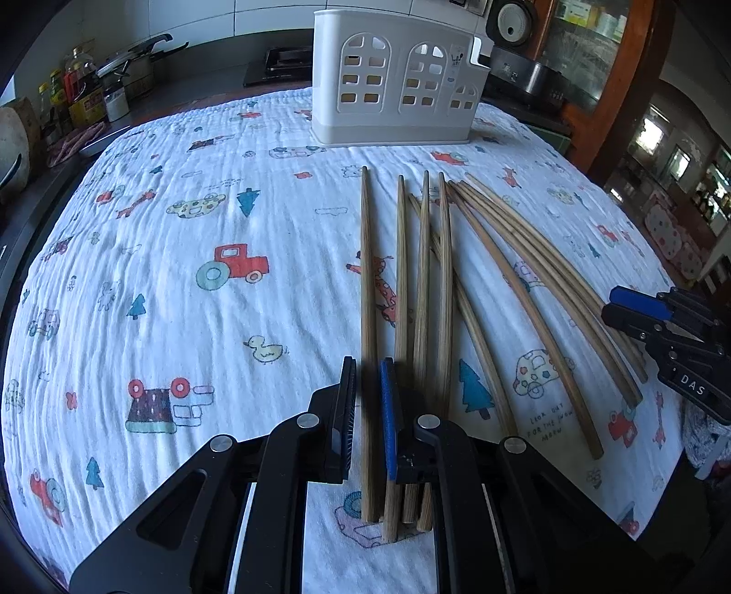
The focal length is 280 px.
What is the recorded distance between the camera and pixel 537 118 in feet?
2.214

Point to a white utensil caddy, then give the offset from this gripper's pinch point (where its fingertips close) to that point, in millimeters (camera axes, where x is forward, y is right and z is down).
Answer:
(393,77), offset (73, 23, -236)

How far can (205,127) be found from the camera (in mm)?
278

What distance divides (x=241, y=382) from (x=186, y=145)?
297mm

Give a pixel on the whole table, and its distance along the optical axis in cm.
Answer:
(182, 256), 15.3 cm

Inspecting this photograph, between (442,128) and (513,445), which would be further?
(442,128)

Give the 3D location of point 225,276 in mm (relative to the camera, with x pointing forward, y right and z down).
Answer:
(148, -83, -11)

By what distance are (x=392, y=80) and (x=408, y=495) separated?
304 millimetres

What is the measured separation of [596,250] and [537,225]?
8.3 cm

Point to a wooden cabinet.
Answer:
(607, 82)

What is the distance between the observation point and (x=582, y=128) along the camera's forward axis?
0.704 meters

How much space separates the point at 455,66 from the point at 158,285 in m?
0.321

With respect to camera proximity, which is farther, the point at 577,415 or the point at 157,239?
the point at 157,239

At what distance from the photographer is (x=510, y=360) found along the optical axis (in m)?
0.139

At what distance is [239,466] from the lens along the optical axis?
6.2 centimetres

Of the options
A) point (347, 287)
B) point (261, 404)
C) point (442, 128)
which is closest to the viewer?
point (261, 404)

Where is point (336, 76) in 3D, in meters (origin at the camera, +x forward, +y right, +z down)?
(0.193, -0.029, -0.193)

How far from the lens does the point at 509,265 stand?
17.1 cm

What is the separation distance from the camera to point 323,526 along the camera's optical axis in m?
0.085

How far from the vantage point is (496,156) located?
11.60 inches
